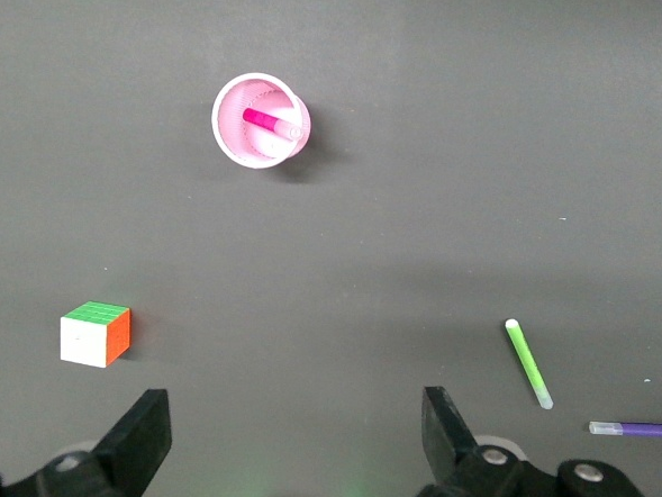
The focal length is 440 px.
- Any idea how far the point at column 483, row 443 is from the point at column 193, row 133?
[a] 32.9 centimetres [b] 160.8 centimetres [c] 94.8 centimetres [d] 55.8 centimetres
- d
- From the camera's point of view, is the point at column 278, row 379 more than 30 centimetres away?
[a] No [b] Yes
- b
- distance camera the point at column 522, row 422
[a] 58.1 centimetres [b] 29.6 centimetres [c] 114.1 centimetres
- a
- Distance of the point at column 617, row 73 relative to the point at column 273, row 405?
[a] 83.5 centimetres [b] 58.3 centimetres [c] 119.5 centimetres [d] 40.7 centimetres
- b
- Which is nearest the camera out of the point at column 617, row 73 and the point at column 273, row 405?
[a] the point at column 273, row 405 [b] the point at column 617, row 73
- b
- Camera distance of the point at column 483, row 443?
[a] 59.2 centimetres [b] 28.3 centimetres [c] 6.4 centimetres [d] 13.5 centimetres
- a
